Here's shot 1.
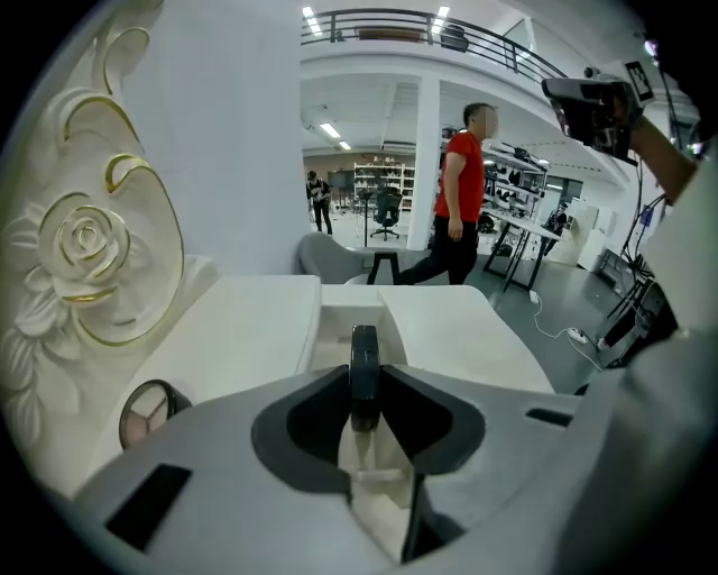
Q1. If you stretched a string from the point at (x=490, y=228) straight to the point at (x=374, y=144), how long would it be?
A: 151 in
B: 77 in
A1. A

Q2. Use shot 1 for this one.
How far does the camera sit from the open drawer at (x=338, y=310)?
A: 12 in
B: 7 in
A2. B

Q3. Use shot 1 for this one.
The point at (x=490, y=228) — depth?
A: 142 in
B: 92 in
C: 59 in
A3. B

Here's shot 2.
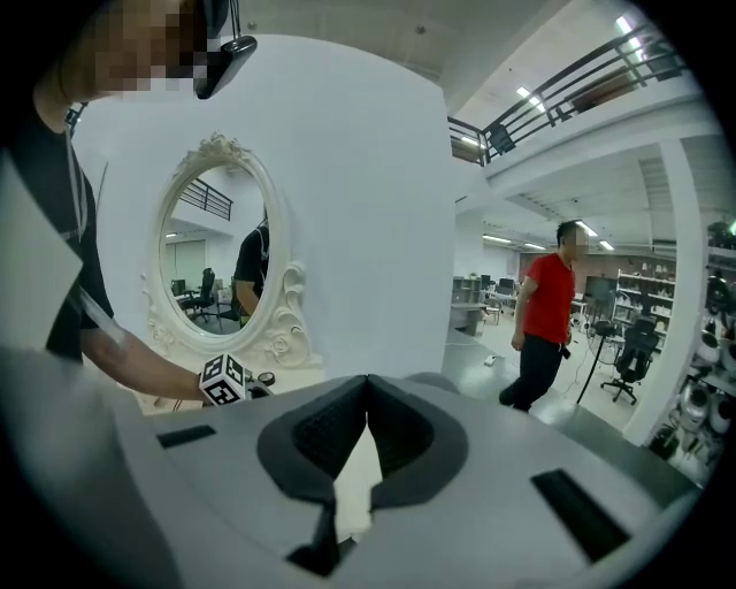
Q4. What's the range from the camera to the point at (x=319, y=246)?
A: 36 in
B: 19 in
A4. B

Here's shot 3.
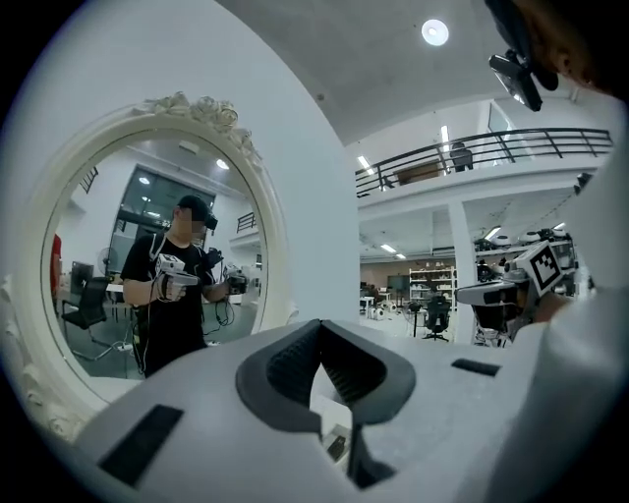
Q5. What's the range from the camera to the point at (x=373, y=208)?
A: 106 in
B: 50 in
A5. A

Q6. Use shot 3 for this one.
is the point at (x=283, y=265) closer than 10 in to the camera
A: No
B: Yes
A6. A

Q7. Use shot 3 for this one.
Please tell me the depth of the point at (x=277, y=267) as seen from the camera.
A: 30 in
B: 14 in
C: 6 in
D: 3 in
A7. B

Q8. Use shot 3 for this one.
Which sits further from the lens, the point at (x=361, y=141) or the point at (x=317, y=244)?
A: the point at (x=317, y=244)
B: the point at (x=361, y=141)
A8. B

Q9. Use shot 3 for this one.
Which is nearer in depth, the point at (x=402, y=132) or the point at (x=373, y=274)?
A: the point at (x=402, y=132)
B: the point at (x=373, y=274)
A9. A

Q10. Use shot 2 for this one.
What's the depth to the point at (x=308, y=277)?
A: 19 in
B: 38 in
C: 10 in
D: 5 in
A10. A

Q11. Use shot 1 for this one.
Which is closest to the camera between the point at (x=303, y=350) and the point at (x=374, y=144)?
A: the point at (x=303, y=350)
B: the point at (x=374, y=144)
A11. A

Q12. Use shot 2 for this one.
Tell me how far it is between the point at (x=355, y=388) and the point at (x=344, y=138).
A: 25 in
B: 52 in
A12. A

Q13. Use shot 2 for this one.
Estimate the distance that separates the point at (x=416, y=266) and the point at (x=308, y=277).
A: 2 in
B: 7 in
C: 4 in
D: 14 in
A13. D

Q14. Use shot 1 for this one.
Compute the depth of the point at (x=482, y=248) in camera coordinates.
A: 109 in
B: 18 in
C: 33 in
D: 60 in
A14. A

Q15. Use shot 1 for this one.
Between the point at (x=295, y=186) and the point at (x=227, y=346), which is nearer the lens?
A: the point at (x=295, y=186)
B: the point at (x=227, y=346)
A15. B

